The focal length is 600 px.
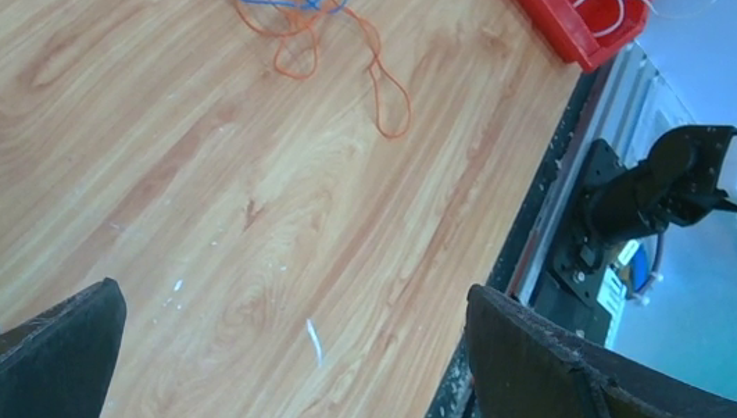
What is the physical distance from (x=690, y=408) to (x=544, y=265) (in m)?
0.528

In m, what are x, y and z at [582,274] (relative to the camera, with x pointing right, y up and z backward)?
(0.208, -0.065, -0.617)

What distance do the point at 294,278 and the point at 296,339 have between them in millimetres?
43

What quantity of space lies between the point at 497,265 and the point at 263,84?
0.873 ft

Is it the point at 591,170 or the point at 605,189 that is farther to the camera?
the point at 591,170

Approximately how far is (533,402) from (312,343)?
0.318 meters

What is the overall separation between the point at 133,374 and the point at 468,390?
0.907 ft

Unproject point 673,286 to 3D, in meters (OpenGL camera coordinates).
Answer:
(0.346, -0.090, -0.727)

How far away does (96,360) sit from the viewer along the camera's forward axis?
124mm

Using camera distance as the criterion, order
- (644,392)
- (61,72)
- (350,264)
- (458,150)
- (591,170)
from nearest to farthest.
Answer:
(644,392) → (61,72) → (350,264) → (458,150) → (591,170)

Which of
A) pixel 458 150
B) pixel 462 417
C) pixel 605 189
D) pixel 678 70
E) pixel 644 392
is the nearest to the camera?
pixel 644 392

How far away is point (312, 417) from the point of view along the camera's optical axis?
0.401m

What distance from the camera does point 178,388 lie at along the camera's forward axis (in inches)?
13.73

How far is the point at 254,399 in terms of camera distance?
37.8cm

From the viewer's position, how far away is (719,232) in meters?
0.836

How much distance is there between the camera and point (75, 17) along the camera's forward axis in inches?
14.47

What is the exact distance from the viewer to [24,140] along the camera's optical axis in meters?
0.329

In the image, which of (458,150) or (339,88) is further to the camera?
(458,150)

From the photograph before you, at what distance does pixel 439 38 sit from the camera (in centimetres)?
59.0

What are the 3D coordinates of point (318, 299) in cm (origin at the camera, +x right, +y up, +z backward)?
(-3.7, -6.5, -42.9)

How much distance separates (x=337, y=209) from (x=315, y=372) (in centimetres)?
12.4

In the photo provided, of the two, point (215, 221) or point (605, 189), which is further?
point (605, 189)

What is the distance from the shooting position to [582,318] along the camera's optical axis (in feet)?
1.977
